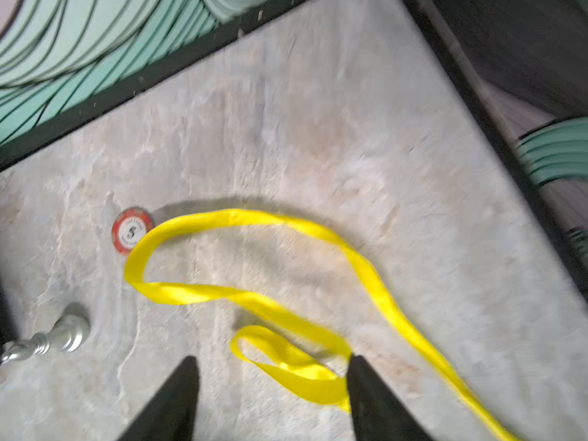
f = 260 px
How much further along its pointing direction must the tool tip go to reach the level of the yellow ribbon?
10.9 cm
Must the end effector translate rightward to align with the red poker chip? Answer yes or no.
No
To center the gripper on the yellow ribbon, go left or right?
Left
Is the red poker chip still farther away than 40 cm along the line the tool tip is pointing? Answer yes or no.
No
